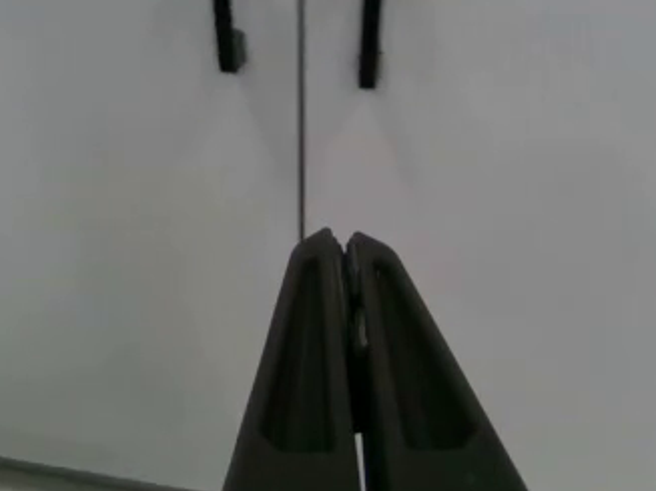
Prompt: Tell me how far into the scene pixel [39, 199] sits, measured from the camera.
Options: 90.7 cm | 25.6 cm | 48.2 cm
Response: 48.2 cm

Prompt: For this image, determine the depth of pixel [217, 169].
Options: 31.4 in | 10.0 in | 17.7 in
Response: 17.7 in

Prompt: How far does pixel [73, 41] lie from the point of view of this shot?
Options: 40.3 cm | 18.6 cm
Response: 40.3 cm

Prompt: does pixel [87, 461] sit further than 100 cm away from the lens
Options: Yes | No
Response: No

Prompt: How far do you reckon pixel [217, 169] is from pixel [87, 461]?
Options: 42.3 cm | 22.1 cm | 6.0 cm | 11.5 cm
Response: 42.3 cm

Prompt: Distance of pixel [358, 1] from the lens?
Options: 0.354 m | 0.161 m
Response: 0.354 m

